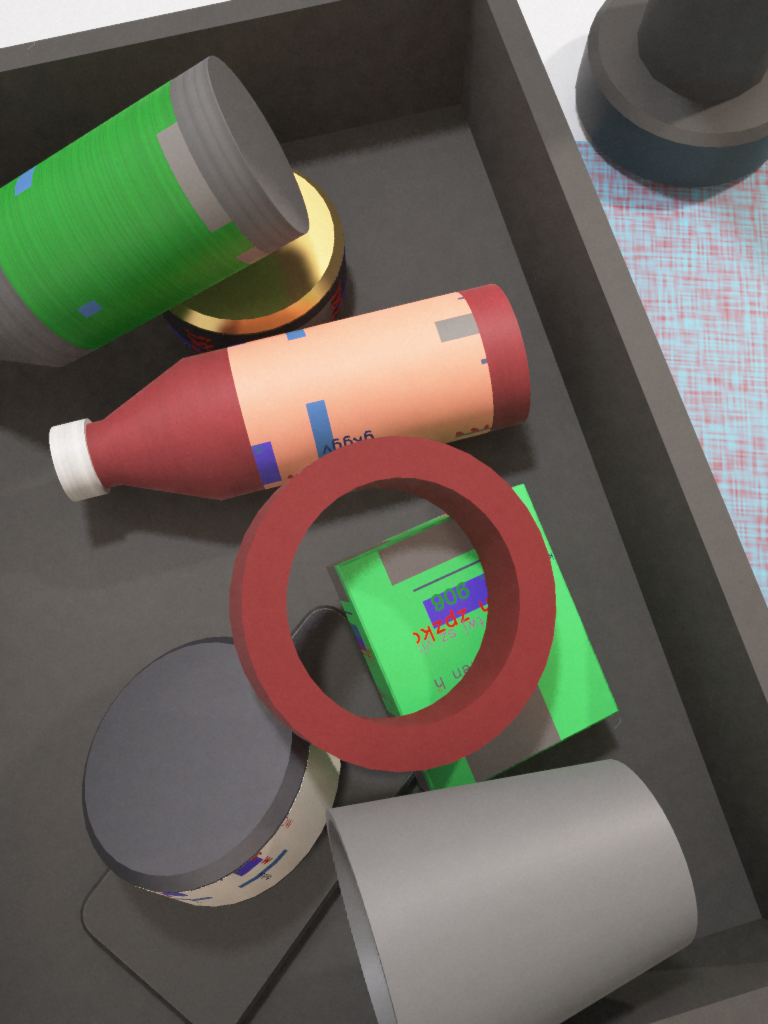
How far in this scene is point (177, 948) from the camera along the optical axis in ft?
0.999

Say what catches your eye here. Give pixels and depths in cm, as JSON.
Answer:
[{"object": "bottle", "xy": [307, 400], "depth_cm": 31.7}]

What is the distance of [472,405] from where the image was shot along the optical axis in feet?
1.078

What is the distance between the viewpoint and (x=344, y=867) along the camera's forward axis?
10.92 inches

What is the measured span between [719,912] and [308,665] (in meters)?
0.175

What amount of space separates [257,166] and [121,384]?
0.129 meters

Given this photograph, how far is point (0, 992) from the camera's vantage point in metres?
0.308

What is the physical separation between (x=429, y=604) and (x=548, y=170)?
17.3 cm

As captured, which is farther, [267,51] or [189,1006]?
[267,51]

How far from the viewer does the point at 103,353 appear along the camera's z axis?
38.4 cm

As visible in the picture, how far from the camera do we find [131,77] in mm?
359

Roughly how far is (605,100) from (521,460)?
171 millimetres

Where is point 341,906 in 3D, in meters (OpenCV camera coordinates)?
(-0.015, 0.143, 0.316)

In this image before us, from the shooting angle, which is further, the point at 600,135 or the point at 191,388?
the point at 600,135

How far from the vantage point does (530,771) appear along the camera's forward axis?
0.330 meters

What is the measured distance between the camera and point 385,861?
0.733 feet

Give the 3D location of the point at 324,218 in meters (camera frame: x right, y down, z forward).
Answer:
(-0.025, -0.123, 0.364)

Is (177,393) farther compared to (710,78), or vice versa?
(710,78)
